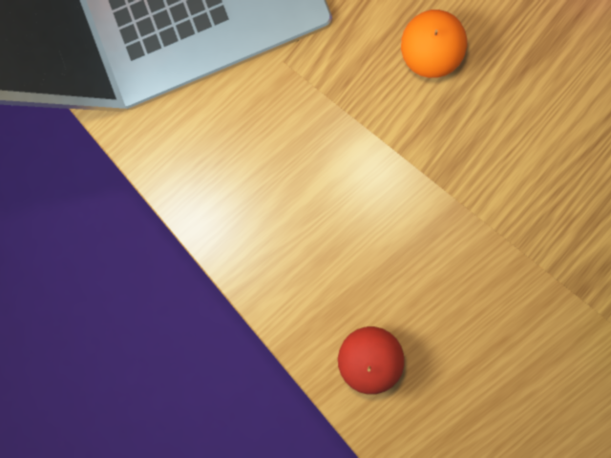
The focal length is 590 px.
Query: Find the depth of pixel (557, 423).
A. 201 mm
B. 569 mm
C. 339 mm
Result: B.
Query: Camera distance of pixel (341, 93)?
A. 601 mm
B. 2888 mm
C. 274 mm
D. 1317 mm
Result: A.
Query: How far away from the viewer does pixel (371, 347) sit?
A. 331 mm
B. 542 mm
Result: B.
